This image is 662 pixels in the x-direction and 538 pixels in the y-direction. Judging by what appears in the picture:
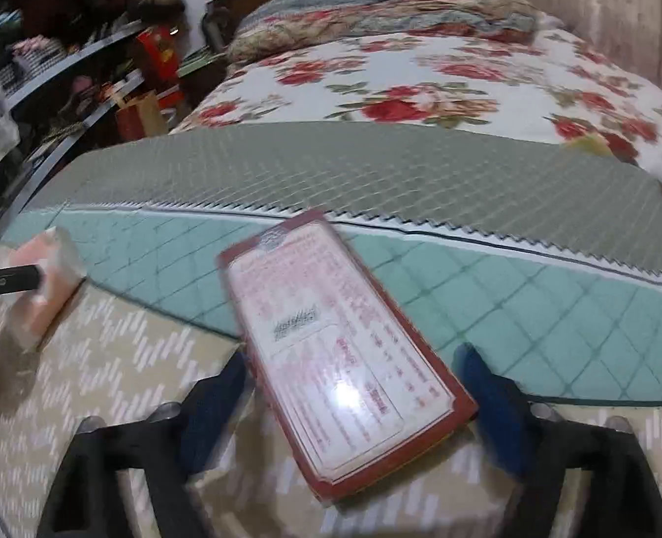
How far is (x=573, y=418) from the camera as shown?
0.088m

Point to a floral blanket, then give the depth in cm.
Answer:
(428, 82), 50.0 cm

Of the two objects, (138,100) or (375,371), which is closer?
(375,371)

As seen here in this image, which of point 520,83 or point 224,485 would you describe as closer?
point 224,485

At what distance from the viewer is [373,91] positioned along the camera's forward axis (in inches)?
19.41

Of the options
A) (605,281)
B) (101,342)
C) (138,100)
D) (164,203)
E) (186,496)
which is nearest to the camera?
(186,496)

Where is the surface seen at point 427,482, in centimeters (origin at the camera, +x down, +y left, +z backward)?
(8.1, -3.5, -8.9)

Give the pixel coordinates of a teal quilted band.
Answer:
(527, 313)

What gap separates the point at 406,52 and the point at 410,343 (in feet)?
2.925

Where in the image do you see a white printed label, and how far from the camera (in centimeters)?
(340, 353), 10.5 centimeters

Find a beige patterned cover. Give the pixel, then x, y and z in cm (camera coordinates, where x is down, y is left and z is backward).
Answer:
[109,353], at (5.2, 14.2, -14.9)

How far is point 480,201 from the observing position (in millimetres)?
180

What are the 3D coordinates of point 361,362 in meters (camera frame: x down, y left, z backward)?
(0.032, -0.010, -0.101)

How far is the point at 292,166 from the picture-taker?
0.786ft

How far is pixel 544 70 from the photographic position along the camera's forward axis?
1.748ft

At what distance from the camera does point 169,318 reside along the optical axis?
159 millimetres

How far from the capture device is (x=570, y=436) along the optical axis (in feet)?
0.184

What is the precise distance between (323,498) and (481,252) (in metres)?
0.142

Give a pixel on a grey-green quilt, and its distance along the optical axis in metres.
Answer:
[355,170], 0.220 metres

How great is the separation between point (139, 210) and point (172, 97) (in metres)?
1.778

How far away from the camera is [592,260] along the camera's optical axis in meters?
0.134
